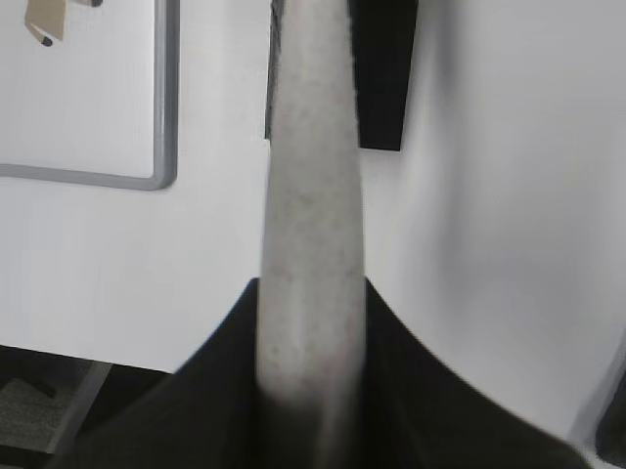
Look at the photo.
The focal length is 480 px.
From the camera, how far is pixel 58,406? about 110.1 cm
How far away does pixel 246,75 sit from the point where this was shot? about 27.9 cm
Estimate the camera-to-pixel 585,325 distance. about 28.1 cm
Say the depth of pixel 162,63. about 27.8 cm
